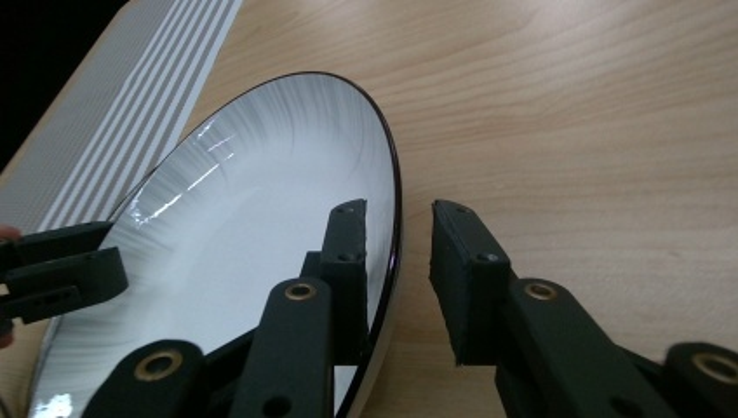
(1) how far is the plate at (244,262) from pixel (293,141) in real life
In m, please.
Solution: 0.066 m
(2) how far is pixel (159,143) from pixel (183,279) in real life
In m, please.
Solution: 0.169 m
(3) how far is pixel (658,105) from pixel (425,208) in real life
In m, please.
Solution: 0.102 m
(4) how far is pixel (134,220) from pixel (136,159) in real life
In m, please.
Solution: 0.148 m
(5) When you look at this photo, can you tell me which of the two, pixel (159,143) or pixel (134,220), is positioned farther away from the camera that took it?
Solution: Pixel (159,143)
